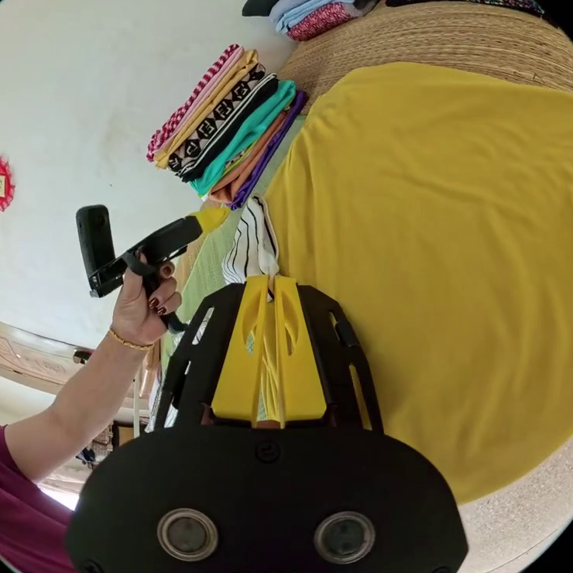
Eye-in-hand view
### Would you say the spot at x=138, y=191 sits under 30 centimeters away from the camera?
no

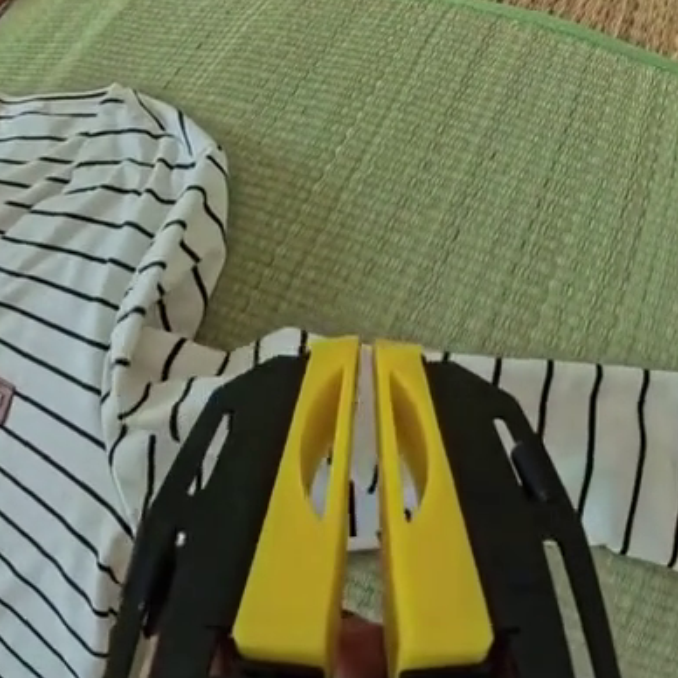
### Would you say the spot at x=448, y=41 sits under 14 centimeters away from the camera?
no

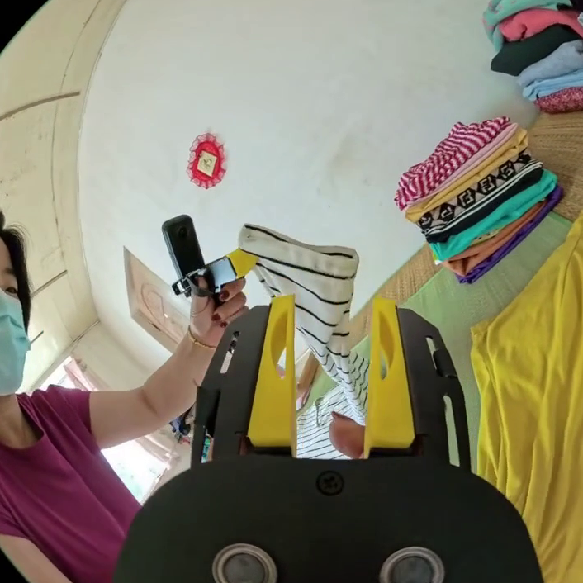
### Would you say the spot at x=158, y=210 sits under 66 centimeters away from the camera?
no

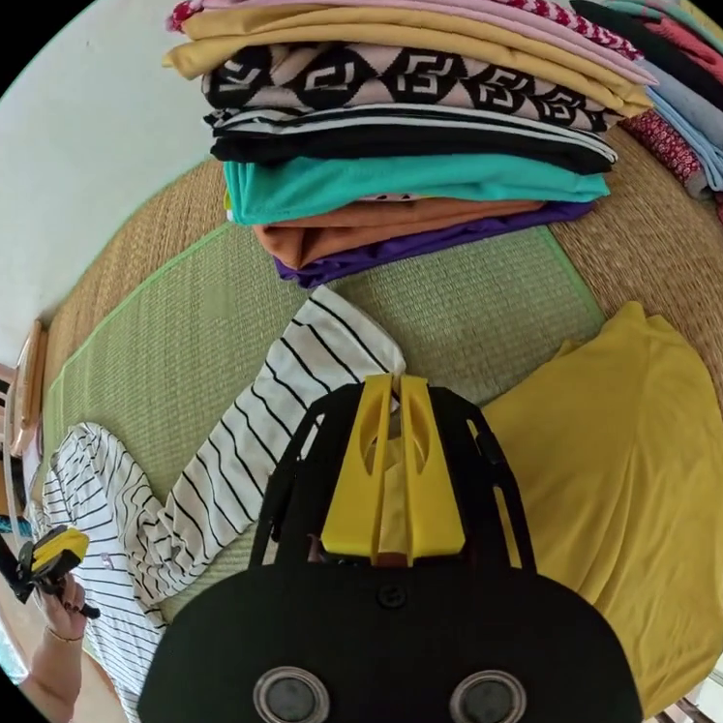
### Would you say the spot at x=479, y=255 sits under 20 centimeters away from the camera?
no

